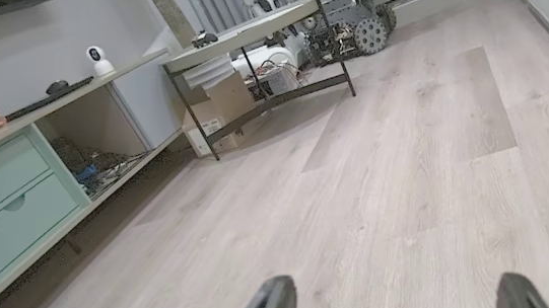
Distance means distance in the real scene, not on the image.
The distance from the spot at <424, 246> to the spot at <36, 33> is 220 cm.
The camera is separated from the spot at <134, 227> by 212 cm.
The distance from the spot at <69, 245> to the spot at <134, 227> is 38 cm.
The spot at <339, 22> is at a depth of 341 cm.
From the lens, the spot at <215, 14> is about 394 cm away.
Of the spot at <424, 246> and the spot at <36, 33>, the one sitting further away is the spot at <36, 33>.
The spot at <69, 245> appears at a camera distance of 232 cm.
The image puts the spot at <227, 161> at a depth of 239 cm.
